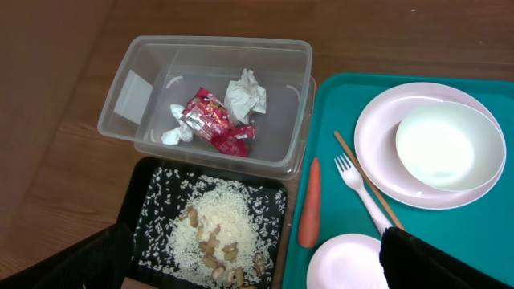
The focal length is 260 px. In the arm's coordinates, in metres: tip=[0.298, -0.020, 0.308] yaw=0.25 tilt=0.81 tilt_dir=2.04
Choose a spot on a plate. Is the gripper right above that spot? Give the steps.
Plate: at (377, 136)
Where the gripper would land: (302, 235)
Error right in the image ≈ 0.118 m
Error up in the image ≈ 0.142 m
Image right, in the arm's axes = (cos(yaw), sin(yaw)) = (cos(0.25), sin(0.25)) = (0.969, 0.247)
Image up, in the arm's axes = (-sin(yaw), cos(yaw)) = (-0.247, 0.969)
Move = error right · image right + error up · image up = 0.118 · (0.969, 0.247) + 0.142 · (-0.247, 0.969) = (0.079, 0.167) m
Target = tip + move = (0.298, -0.020) + (0.079, 0.167) = (0.377, 0.147) m
Length of the move = √(0.079² + 0.167²) = 0.185 m
Lined up (within 0.02 m)? 0.185 ≥ 0.02, so no
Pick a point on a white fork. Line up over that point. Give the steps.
White fork: at (359, 191)
Where the gripper would land: (302, 235)
Error right in the image ≈ 0.083 m
Error up in the image ≈ 0.060 m
Image right, in the arm's axes = (cos(yaw), sin(yaw)) = (cos(0.25), sin(0.25)) = (0.969, 0.247)
Image up, in the arm's axes = (-sin(yaw), cos(yaw)) = (-0.247, 0.969)
Move = error right · image right + error up · image up = 0.083 · (0.969, 0.247) + 0.060 · (-0.247, 0.969) = (0.066, 0.079) m
Target = tip + move = (0.298, -0.020) + (0.066, 0.079) = (0.364, 0.059) m
Length of the move = √(0.066² + 0.079²) = 0.103 m
Lined up to begin with (within 0.02 m)? 0.103 ≥ 0.02, so no
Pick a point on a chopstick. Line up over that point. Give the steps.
Chopstick: at (352, 156)
Where the gripper would land: (302, 235)
Error right in the image ≈ 0.079 m
Error up in the image ≈ 0.114 m
Image right, in the arm's axes = (cos(yaw), sin(yaw)) = (cos(0.25), sin(0.25)) = (0.969, 0.247)
Image up, in the arm's axes = (-sin(yaw), cos(yaw)) = (-0.247, 0.969)
Move = error right · image right + error up · image up = 0.079 · (0.969, 0.247) + 0.114 · (-0.247, 0.969) = (0.048, 0.130) m
Target = tip + move = (0.298, -0.020) + (0.048, 0.130) = (0.346, 0.110) m
Length of the move = √(0.048² + 0.130²) = 0.139 m
Lined up to begin with (within 0.02 m)? 0.139 ≥ 0.02, so no
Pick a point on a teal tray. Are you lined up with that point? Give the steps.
Teal tray: at (331, 105)
Where the gripper would land: (302, 235)
Error right in the image ≈ 0.055 m
Error up in the image ≈ 0.204 m
Image right, in the arm's axes = (cos(yaw), sin(yaw)) = (cos(0.25), sin(0.25)) = (0.969, 0.247)
Image up, in the arm's axes = (-sin(yaw), cos(yaw)) = (-0.247, 0.969)
Move = error right · image right + error up · image up = 0.055 · (0.969, 0.247) + 0.204 · (-0.247, 0.969) = (0.003, 0.211) m
Target = tip + move = (0.298, -0.020) + (0.003, 0.211) = (0.301, 0.191) m
Length of the move = √(0.003² + 0.211²) = 0.211 m
Lined up (within 0.02 m)? 0.211 ≥ 0.02, so no
